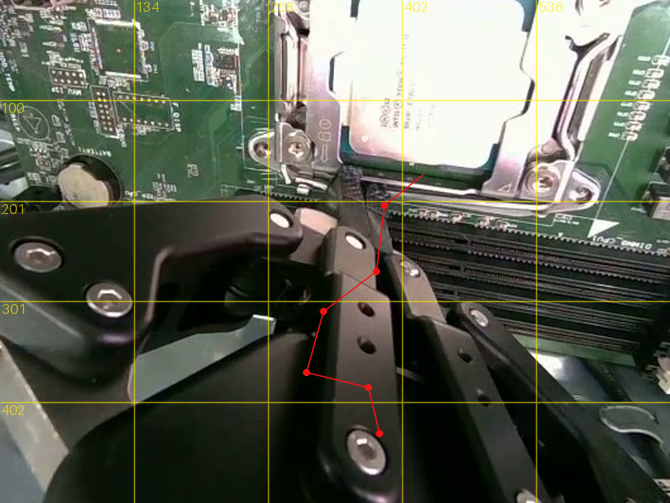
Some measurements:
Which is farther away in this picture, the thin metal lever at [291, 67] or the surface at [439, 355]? The thin metal lever at [291, 67].
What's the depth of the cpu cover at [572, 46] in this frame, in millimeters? Approximately 118 mm.
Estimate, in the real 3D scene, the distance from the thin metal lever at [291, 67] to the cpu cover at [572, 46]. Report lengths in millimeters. roughly 69 mm
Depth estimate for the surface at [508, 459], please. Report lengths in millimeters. 74 mm.
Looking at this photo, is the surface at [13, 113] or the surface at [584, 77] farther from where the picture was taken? The farther one is the surface at [13, 113].
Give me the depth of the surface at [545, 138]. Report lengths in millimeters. It's roughly 131 mm from the lens.
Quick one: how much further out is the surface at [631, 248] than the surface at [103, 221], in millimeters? The surface at [631, 248] sits 67 mm further back.
